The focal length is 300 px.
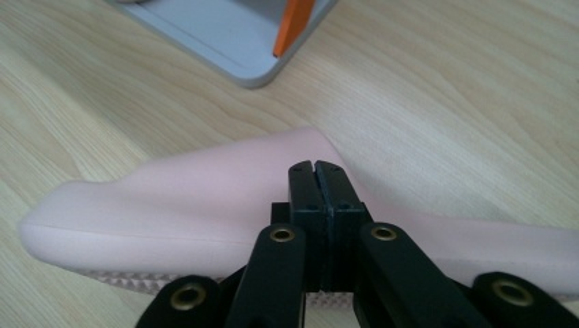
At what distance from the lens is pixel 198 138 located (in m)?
0.228

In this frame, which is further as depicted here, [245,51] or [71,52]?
[71,52]

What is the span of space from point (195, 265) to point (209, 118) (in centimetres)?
14.5

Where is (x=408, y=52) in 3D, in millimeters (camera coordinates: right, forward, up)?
(98, 241, 90)

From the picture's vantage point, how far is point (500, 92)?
22.7 cm

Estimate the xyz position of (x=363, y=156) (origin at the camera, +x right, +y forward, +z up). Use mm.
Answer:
(55, 217, 5)

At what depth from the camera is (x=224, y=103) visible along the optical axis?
9.25 inches

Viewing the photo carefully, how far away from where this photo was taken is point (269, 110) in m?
0.231

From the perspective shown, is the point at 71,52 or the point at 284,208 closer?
the point at 284,208

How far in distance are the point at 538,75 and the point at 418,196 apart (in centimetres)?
14.0

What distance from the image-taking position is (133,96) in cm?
24.1

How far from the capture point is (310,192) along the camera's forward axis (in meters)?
0.088

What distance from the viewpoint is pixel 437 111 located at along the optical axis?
0.738ft

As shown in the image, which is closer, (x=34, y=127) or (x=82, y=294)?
(x=82, y=294)

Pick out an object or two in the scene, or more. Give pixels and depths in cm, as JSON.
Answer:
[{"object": "orange post", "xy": [294, 22], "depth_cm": 21.6}]

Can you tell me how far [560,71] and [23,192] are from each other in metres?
0.420

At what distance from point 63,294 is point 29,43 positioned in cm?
21.9

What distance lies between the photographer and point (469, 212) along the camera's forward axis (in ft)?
0.664
